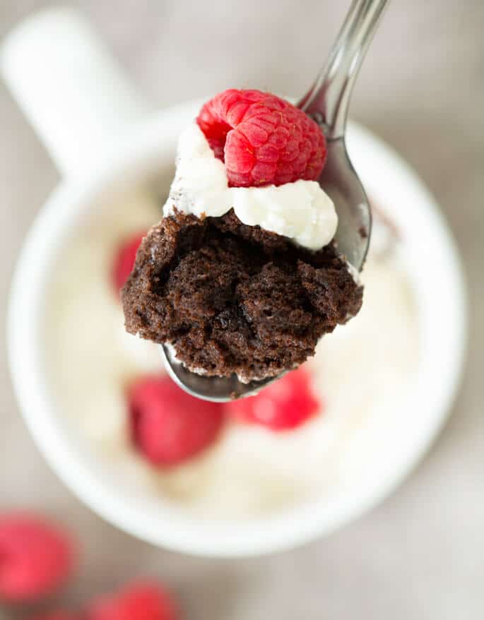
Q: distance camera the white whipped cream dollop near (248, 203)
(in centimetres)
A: 16 centimetres.
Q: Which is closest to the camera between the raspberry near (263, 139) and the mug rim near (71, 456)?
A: The raspberry.
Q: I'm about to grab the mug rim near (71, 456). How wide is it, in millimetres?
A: 100 millimetres.
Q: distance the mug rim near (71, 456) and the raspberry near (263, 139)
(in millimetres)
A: 99 millimetres.
